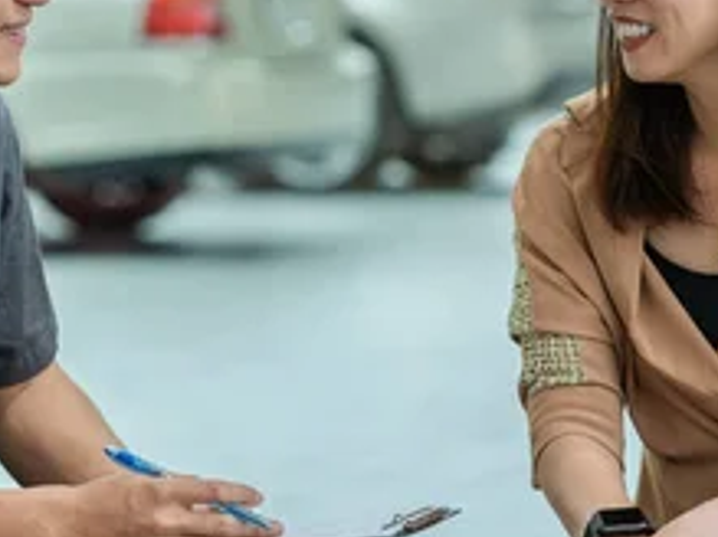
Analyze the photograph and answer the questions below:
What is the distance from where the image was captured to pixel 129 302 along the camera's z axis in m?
6.51

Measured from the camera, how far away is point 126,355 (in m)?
6.56

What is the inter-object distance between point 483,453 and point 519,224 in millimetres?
1845

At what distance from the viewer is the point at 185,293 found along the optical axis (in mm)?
6471

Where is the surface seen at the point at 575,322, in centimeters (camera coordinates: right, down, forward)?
(20, 5, 439)

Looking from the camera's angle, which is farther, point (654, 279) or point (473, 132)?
point (473, 132)

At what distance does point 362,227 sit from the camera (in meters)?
6.39

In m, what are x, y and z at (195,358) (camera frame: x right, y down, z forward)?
(-0.22, 0.12, 6.52)

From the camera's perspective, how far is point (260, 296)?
21.1ft

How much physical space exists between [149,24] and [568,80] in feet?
1.96

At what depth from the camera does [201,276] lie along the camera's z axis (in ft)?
21.2

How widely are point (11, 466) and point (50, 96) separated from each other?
196 cm

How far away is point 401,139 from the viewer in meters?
6.33

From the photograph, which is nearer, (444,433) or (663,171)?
(663,171)

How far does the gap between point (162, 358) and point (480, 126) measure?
23.6 inches

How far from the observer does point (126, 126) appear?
21.0 feet

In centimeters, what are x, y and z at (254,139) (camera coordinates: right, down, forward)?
(-14, -17, 638)

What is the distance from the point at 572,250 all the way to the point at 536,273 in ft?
0.14

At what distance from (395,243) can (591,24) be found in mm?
442

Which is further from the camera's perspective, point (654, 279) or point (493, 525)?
point (493, 525)

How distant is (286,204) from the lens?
6401mm
